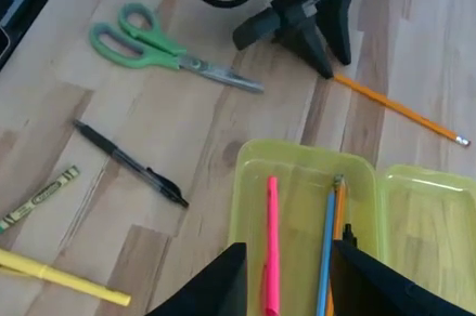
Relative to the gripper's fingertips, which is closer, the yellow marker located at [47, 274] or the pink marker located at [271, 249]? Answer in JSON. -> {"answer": "pink marker"}
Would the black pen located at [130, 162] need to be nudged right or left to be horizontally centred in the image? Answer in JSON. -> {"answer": "right"}
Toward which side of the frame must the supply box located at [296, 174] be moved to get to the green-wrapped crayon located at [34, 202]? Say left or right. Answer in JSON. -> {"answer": "left"}
